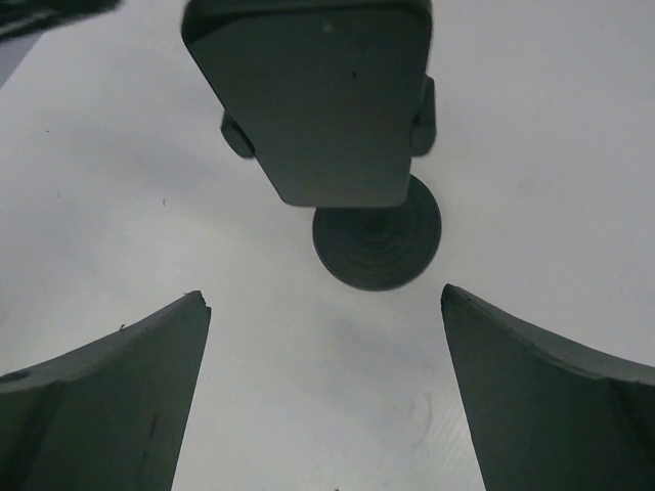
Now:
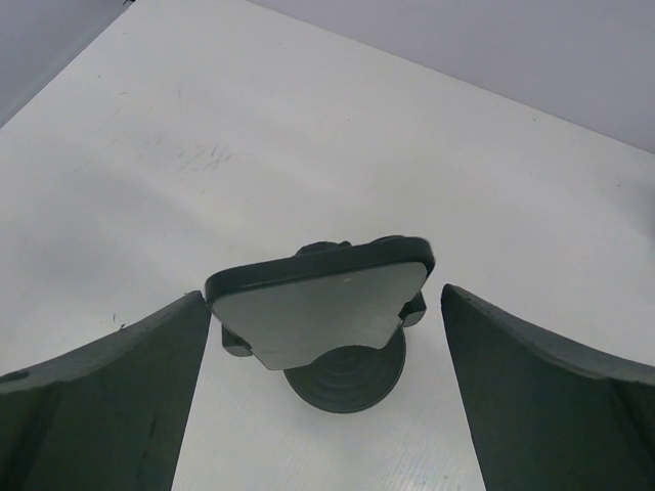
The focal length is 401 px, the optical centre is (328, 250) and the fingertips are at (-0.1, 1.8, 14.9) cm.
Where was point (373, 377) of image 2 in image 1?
[404, 255]
